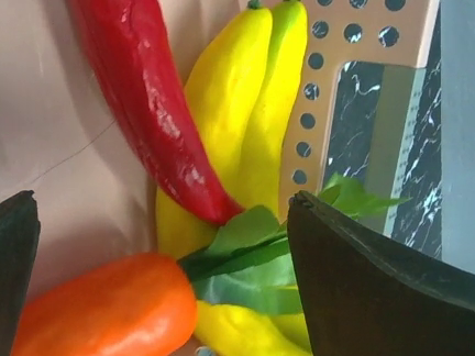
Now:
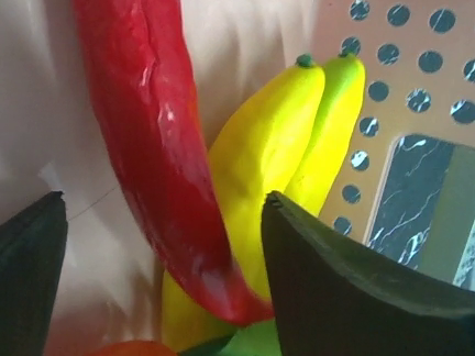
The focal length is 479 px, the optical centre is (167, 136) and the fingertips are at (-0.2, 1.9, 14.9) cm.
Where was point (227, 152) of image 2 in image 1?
[198, 84]
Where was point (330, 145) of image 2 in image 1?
[284, 77]
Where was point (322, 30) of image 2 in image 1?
out of view
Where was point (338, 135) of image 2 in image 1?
[290, 68]
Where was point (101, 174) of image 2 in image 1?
[96, 112]
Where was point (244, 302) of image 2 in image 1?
[223, 202]
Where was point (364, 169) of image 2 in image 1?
[315, 98]
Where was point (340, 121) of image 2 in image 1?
[290, 55]
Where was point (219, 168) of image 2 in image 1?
[194, 98]
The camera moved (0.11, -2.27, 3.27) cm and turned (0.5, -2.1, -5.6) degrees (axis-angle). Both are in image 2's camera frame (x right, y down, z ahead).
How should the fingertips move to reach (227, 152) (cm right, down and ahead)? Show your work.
Same point in image 1: (198, 84)
Lens distortion: small
Corrected for the turn = (198, 84) rotated by (-0.5, 2.1, 5.6) degrees = (220, 92)
Parallax in y = 92 − 152 = -60 px
Pixels from centre = 92 − 136 = -44 px
Depth = (focal length × move down − pixels from centre × move ahead) / parallax = (479 × (-2.27) − (-44) × 3.27) / (-60) = (-1087.33 − (-143.88)) / (-60) = -943.45 / (-60) = 15.7 cm
Right of the camera = (x − centre x) × depth / focal length = (227 − 167) × 15.7 / 479 = 2.0 cm
Down from the camera = (y − centre y) × depth / focal length = (152 − 136) × 15.7 / 479 = 0.5 cm
From the fingertips = (right, down, depth) − fingertips = (2.0, 0.5, 15.7) − (-0.2, 1.9, 14.9) = (2.2, -1.4, 0.8) cm
If I closed now, would that point be between the fingertips? no
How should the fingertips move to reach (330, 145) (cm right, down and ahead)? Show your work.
Same point in image 1: (284, 77)
Lens distortion: small
Corrected for the turn = (284, 77) rotated by (-0.5, 2.1, 5.6) degrees = (308, 93)
Parallax in y = 93 − 145 = -52 px
Pixels from centre = 93 − 136 = -43 px
Depth = (focal length × move down − pixels from centre × move ahead) / parallax = (479 × (-2.27) − (-43) × 3.27) / (-52) = (-1087.33 − (-140.61)) / (-52) = -946.72 / (-52) = 18.2 cm
Right of the camera = (x − centre x) × depth / focal length = (330 − 167) × 18.2 / 479 = 6.2 cm
Down from the camera = (y − centre y) × depth / focal length = (145 − 136) × 18.2 / 479 = 0.3 cm
From the fingertips = (right, down, depth) − fingertips = (6.2, 0.3, 18.2) − (-0.2, 1.9, 14.9) = (6.4, -1.6, 3.3) cm
If I closed now, would that point be between the fingertips? no
